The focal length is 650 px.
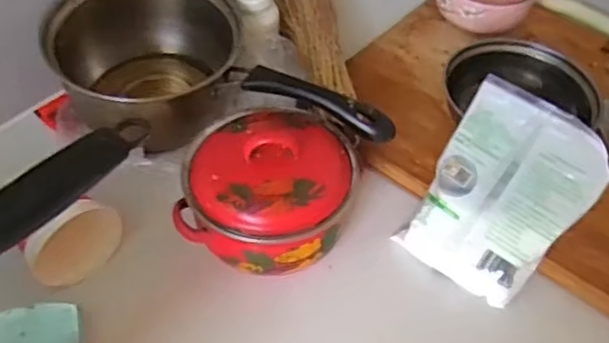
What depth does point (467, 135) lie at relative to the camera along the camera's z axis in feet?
1.76

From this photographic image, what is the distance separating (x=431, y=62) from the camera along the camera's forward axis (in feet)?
2.24

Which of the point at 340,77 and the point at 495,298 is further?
the point at 340,77

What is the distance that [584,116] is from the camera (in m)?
0.59

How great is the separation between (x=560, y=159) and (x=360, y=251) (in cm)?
17.7

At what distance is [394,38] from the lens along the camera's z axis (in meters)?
0.71

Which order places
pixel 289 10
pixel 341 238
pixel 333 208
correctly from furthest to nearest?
pixel 289 10 → pixel 341 238 → pixel 333 208

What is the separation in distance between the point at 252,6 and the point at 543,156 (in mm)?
303

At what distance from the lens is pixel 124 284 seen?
1.783 feet

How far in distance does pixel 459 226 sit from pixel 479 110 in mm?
99

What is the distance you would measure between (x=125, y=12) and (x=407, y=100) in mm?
286

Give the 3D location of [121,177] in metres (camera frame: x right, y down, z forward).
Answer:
(-0.164, 0.005, 0.580)

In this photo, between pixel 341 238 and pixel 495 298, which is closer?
pixel 495 298

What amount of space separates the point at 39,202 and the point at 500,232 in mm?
335

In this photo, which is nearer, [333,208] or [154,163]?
[333,208]

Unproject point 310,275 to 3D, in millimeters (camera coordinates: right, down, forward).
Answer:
(6, 88, 547)

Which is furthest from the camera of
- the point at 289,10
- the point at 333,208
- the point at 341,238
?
the point at 289,10

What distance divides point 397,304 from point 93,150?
0.886 feet

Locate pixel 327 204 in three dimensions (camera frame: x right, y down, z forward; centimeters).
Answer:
(1.8, 2.5, 48.6)

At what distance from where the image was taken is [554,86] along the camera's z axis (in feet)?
1.99

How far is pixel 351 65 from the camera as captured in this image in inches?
26.39

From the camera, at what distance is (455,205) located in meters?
0.52

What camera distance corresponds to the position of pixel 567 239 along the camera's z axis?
0.53 meters
